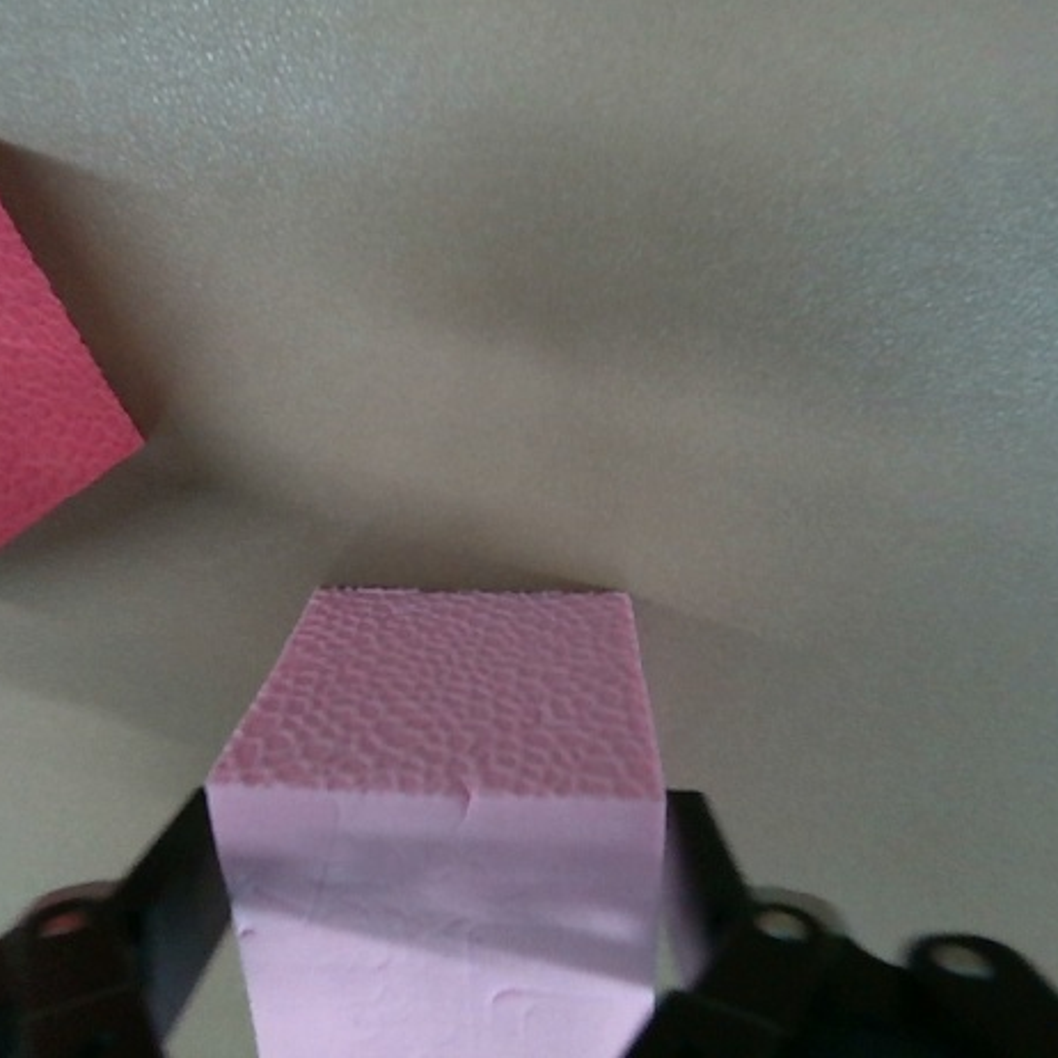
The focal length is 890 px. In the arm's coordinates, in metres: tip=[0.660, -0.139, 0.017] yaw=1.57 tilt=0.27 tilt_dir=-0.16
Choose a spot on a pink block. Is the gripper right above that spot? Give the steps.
Pink block: at (438, 793)
Spot straight below the gripper: (448, 853)
Offset right in the picture ≈ 0.004 m
Offset up in the picture ≈ 0.043 m
Picture right, in the arm's axes = (cos(yaw), sin(yaw)) = (cos(1.57), sin(1.57)) = (0.001, 1.000)
Picture up, in the arm's axes = (-sin(yaw), cos(yaw)) = (-1.000, 0.001)
Move = offset right × picture right + offset up × picture up = 0.004 × (0.001, 1.000) + 0.043 × (-1.000, 0.001) = (-0.043, 0.004) m
Goal = tip + move = (0.660, -0.139) + (-0.043, 0.004) = (0.617, -0.135) m
Length of the move = √((-0.043)² + 0.004²) = 0.043 m
Lined up (within 0.02 m)? 0.043 ≥ 0.02, so no
